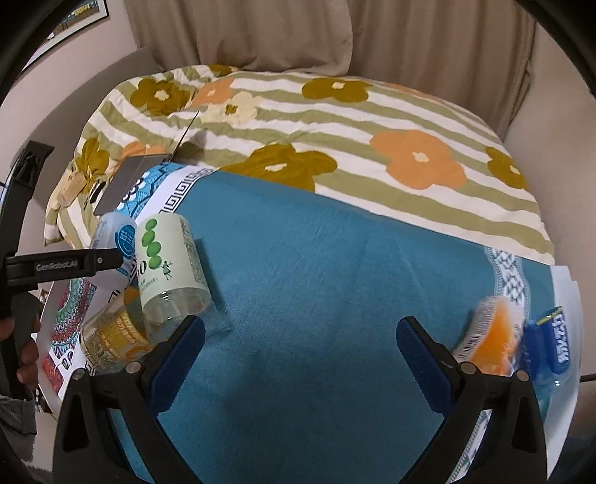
(1) depth of the spot at pixel (266, 74) relative to the spot at pixel (262, 245), how much more
Solution: 0.596 metres.
(2) distance the cloth-covered table at (335, 283) and the spot at pixel (262, 245)
Solution: 0.081 metres.
(3) Can you estimate how far the spot at pixel (304, 278) is from the spot at pixel (110, 191)?
Solution: 0.730 metres.
(4) The spot at pixel (172, 153) or the cloth-covered table at (335, 283): which one is farther away from the camera?
Solution: The spot at pixel (172, 153).
(5) Tell me how far it is between the spot at pixel (172, 153) and the spot at pixel (266, 74).
Solution: 0.589 metres.
